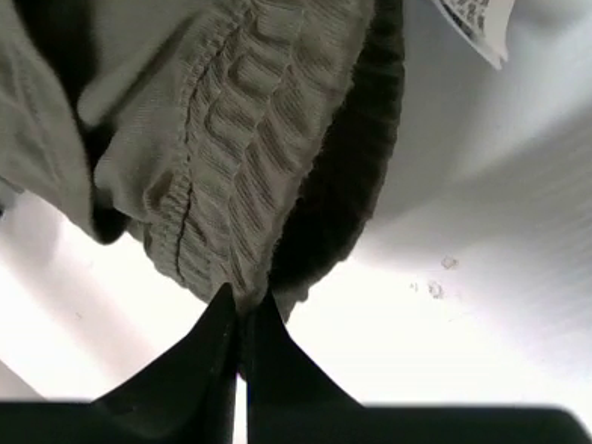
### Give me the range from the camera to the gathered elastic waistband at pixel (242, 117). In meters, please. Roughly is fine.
0.15

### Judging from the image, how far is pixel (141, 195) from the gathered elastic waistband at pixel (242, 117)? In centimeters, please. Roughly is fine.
6

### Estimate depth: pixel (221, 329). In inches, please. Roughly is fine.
4

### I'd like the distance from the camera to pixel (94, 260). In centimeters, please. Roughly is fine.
33

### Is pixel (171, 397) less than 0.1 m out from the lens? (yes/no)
yes

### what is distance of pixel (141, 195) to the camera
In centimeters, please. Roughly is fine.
19

